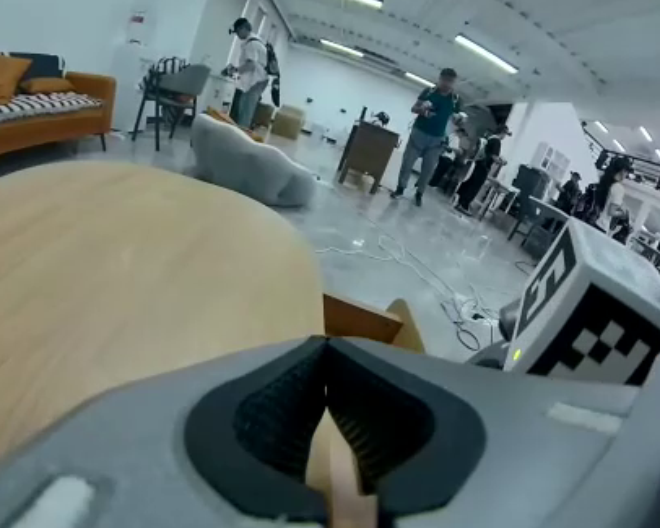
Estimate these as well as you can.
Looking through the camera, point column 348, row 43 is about 150.8in away.
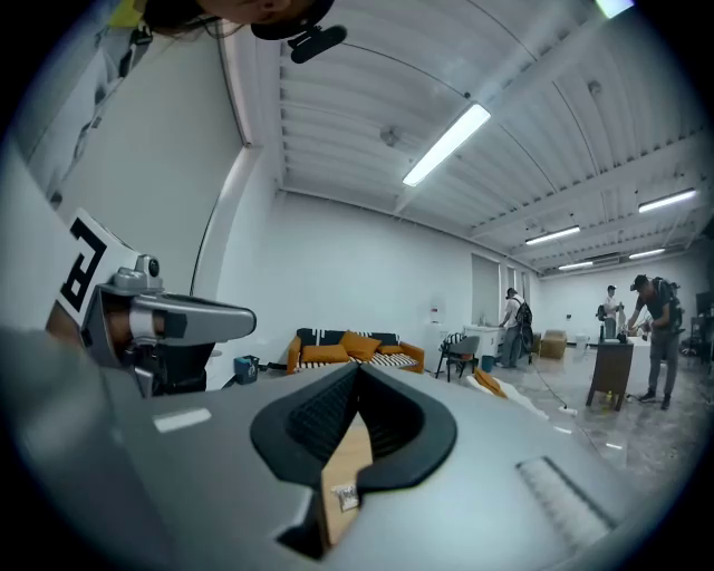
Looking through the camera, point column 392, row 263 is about 110.9in away.
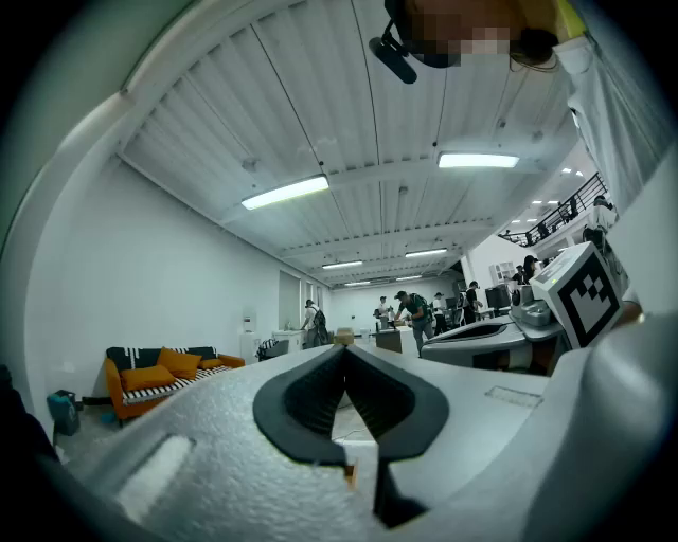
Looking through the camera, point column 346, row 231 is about 135.7in away.
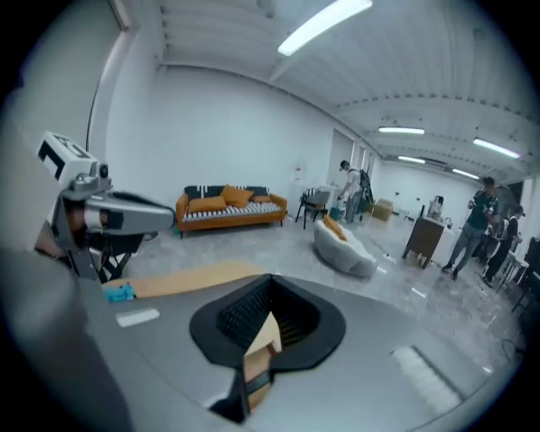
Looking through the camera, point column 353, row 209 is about 118.6in away.
